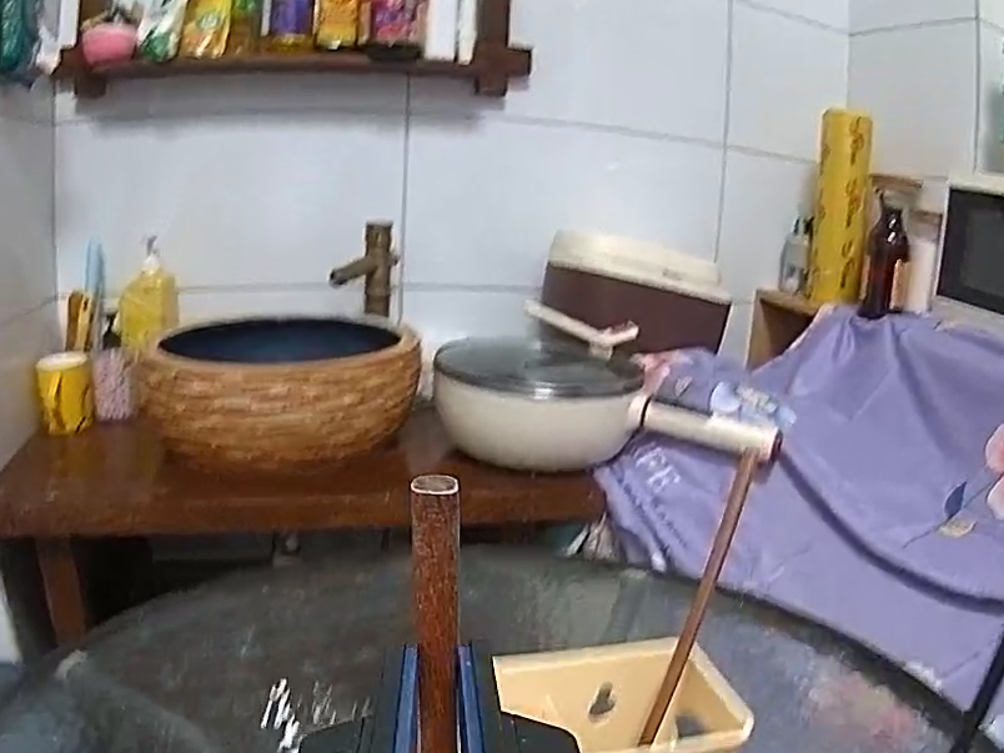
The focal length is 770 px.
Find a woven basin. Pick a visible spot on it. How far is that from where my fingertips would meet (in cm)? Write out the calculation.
Where the fingertips would meet: at (439, 664), depth ≈ 13.1 cm
Woven basin: at (237, 395), depth ≈ 86.2 cm
Ahead = object depth − fingertip depth = 86.2 − 13.1 = 73.1 cm
Right of the fingertips ≈ -23.4 cm
Down from the fingertips ≈ -11.5 cm
Distance = √(ahead² + right² + down²) = √(73.1² + (-23.4)² + (-11.5)²) = 77.6 cm
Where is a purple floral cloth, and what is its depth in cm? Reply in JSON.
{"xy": [895, 518], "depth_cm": 85.2}
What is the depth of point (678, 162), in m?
1.288
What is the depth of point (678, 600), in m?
0.695
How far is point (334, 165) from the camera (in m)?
1.193
